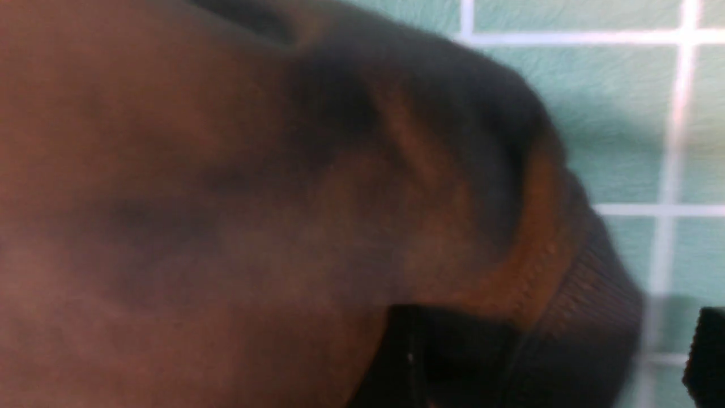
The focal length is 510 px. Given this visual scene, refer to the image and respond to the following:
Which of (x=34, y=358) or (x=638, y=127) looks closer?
(x=638, y=127)

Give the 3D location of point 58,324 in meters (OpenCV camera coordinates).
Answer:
(-0.084, 0.030, 0.139)

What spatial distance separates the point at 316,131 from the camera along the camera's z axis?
0.12 m

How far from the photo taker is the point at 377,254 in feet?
0.42

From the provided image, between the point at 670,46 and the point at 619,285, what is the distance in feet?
0.19

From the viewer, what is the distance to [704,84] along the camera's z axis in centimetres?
11.6

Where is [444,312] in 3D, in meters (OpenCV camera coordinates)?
(0.018, 0.025, 0.131)

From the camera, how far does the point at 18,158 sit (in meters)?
0.13

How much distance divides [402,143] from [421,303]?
42 mm

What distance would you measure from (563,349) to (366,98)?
0.08 meters

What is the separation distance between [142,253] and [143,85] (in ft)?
0.14

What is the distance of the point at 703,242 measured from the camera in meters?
0.12

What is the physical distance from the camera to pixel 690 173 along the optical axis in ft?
0.40

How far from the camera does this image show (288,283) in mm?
133

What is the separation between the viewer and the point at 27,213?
0.431 ft

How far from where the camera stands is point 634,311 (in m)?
0.13

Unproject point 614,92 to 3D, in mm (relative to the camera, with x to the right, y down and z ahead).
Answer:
(55, -28, 118)

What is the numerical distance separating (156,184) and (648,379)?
13.7cm
